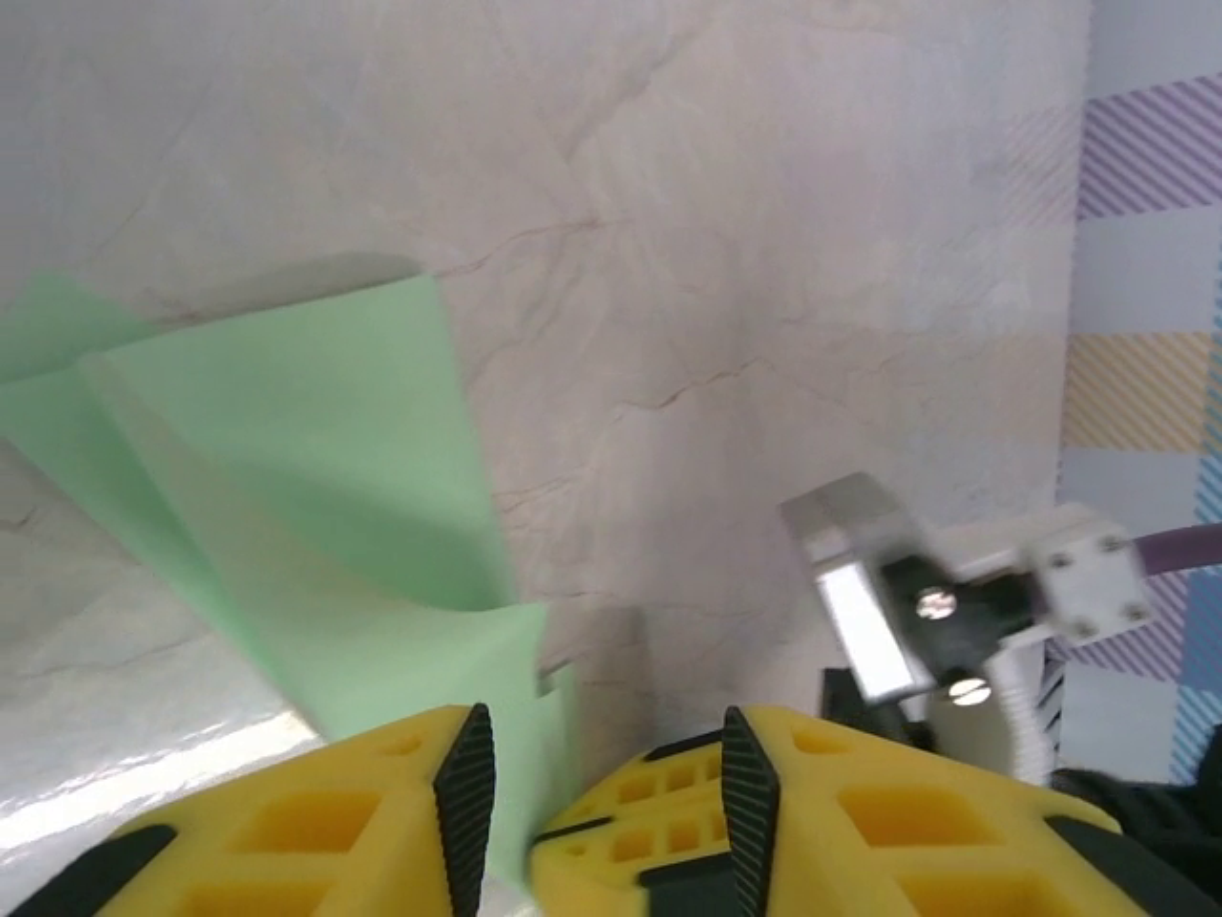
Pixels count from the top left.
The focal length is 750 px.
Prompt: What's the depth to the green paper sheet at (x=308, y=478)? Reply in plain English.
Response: 13.7 centimetres from the camera.

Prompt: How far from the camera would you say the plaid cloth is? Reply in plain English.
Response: Close to 54.9 centimetres.

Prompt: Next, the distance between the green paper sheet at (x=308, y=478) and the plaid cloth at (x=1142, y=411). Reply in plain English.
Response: Just about 61.5 centimetres.

